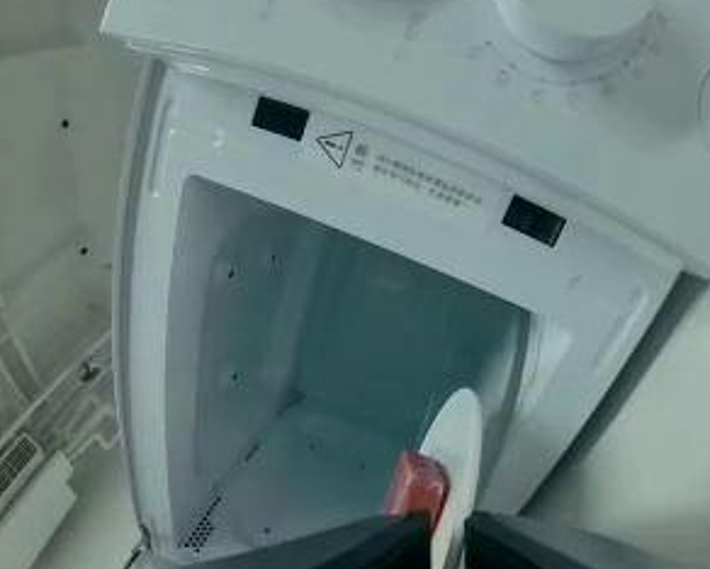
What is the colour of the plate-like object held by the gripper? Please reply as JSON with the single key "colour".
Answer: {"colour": "white"}
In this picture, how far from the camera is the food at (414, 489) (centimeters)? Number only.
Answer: 12.4
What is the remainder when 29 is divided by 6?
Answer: The remainder is 5, because 6 multiplied by 4 is 24 and 29 minus 24 is 5.
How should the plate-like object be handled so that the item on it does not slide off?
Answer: It should be gripped firmly by its rim and kept as level as possible.
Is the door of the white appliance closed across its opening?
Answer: No, the opening is uncovered and the interior of the appliance is visible.
